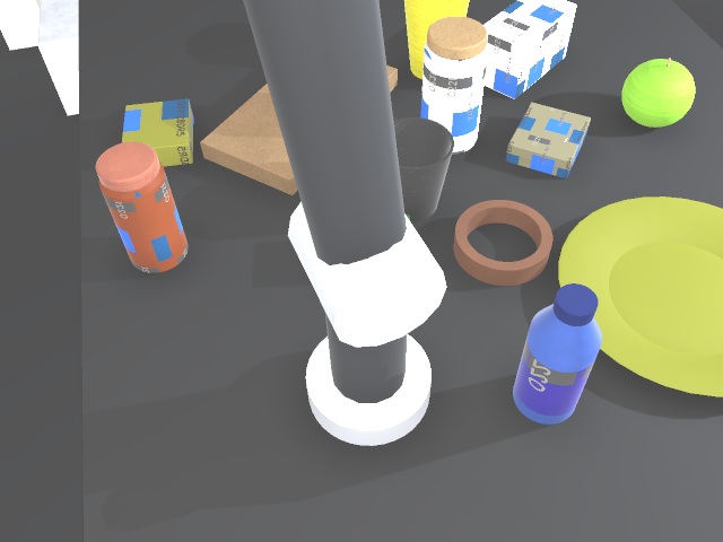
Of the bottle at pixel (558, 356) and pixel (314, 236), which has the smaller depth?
pixel (314, 236)
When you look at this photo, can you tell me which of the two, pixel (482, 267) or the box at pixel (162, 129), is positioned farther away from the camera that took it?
box at pixel (162, 129)
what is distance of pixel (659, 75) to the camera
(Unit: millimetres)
806
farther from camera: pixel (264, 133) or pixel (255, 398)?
pixel (264, 133)
